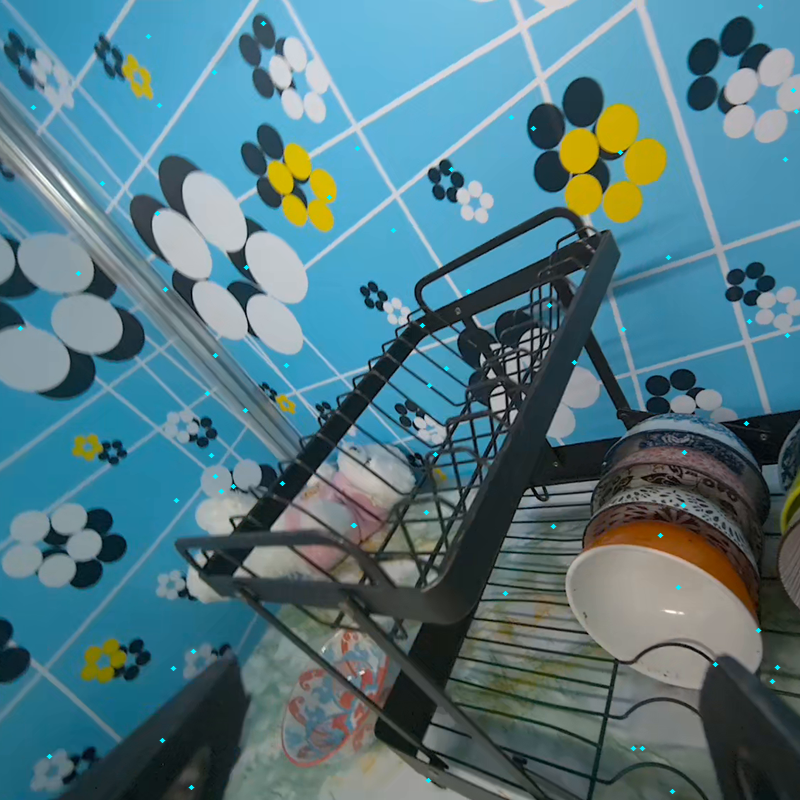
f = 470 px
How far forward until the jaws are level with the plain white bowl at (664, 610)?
0.181 m

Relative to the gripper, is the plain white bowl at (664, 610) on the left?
nope

